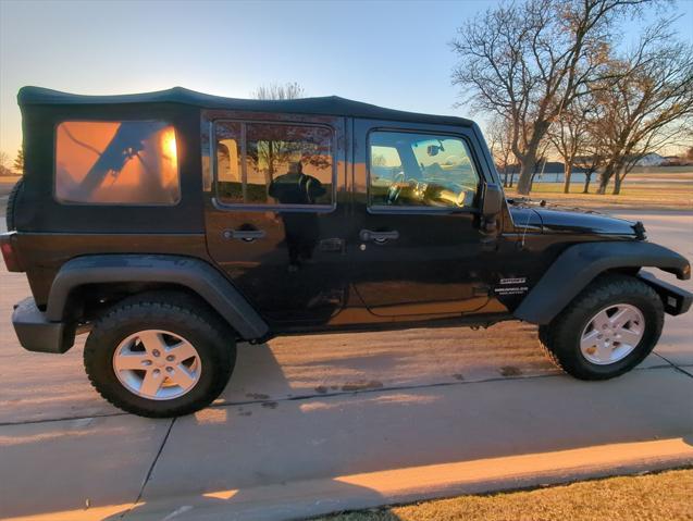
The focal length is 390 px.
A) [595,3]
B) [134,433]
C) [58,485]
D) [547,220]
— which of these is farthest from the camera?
[595,3]

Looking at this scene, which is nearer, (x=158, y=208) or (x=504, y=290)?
(x=158, y=208)

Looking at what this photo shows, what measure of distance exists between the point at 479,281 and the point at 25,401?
10.7 feet

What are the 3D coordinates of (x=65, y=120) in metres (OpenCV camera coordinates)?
(-1.58, -0.79, 2.18)

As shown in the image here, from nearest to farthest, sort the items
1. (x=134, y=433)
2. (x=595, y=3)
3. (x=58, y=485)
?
(x=58, y=485)
(x=134, y=433)
(x=595, y=3)

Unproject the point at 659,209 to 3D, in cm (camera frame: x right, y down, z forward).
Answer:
(1312, -214, 1620)

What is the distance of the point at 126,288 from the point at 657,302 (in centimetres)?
377

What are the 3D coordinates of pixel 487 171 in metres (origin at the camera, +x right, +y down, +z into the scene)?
(0.98, -0.62, 2.69)

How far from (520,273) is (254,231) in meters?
1.93

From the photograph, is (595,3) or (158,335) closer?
(158,335)

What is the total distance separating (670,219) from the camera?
41.1ft

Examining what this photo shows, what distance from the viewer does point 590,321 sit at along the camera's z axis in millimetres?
2861

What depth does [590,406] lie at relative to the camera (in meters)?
2.65

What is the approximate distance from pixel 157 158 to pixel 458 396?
252 cm

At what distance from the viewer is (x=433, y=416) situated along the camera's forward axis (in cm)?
254

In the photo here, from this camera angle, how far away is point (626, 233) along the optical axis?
2961mm

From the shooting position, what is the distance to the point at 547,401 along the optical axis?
2.69 m

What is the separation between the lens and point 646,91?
26047 mm

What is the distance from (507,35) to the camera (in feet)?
76.9

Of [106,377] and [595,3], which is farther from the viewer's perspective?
[595,3]

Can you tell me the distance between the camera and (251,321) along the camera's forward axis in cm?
248

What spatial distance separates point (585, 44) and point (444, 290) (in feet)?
85.2

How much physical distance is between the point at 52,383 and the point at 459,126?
3455 millimetres
